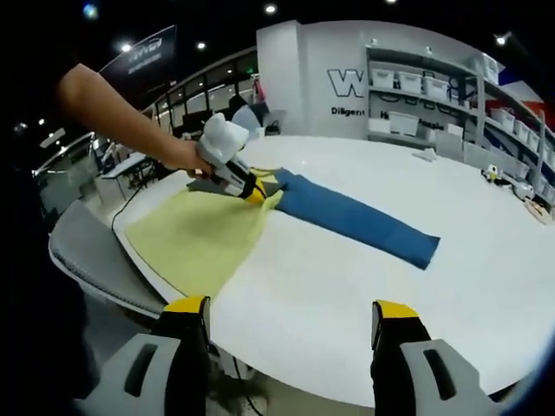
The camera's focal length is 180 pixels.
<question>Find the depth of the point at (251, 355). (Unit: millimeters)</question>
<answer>Estimated at 140 millimeters.</answer>
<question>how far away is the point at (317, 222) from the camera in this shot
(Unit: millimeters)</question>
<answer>318 millimeters or so.</answer>
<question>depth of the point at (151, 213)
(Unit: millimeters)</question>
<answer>About 406 millimeters.</answer>
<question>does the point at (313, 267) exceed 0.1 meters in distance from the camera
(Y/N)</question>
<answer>Y</answer>
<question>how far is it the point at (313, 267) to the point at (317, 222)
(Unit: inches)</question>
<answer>Looks like 4.0 inches.</answer>
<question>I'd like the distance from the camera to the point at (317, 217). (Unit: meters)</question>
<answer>0.328 meters, roughly.</answer>
